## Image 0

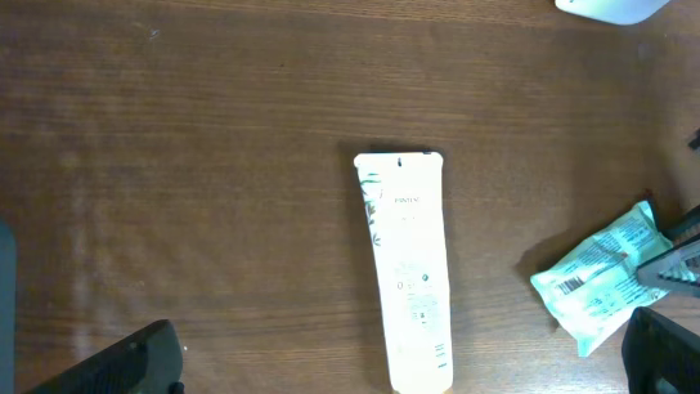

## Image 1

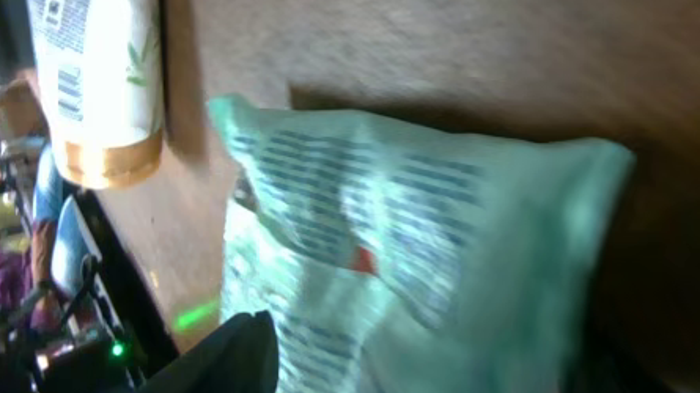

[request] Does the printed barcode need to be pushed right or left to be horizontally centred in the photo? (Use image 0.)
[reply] left
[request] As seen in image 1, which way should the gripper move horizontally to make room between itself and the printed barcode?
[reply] right
